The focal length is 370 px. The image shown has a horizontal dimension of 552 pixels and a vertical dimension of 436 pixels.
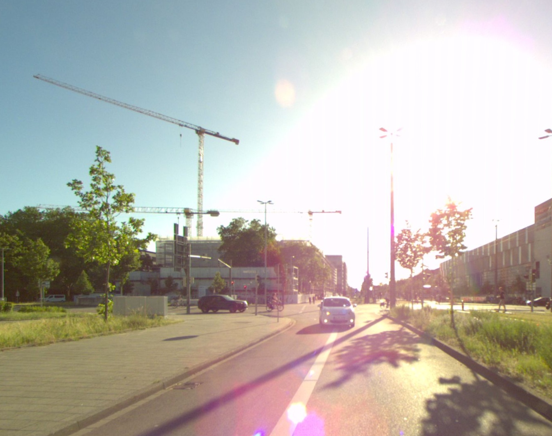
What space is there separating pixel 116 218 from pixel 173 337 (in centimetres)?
580

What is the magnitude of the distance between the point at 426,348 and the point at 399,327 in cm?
696

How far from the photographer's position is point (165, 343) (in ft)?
40.4

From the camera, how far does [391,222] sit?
94.7ft

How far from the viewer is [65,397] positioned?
625 centimetres

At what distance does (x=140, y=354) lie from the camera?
410 inches

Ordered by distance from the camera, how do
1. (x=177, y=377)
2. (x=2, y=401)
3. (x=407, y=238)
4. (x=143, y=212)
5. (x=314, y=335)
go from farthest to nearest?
1. (x=407, y=238)
2. (x=143, y=212)
3. (x=314, y=335)
4. (x=177, y=377)
5. (x=2, y=401)

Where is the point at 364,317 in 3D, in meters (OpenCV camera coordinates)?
(6.05, 6.60, 23.92)

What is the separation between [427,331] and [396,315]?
777 cm

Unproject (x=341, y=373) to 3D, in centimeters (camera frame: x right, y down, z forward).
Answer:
(138, 328, 741)

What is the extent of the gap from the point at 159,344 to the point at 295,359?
4915 millimetres

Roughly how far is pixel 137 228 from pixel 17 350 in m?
6.62

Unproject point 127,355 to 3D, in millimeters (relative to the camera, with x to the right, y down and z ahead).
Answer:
(-3769, 3608, 10205)

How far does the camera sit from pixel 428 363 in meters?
7.84

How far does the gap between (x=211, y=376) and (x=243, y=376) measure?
697 millimetres

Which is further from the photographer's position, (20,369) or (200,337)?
(200,337)

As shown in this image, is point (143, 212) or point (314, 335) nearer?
point (314, 335)

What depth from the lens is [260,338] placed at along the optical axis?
1377 centimetres

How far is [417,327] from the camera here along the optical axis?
13.8 metres

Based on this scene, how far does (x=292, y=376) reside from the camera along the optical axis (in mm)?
7397

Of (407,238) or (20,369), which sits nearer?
(20,369)

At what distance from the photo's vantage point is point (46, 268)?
116ft

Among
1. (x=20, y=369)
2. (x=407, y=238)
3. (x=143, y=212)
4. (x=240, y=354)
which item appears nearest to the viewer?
(x=20, y=369)
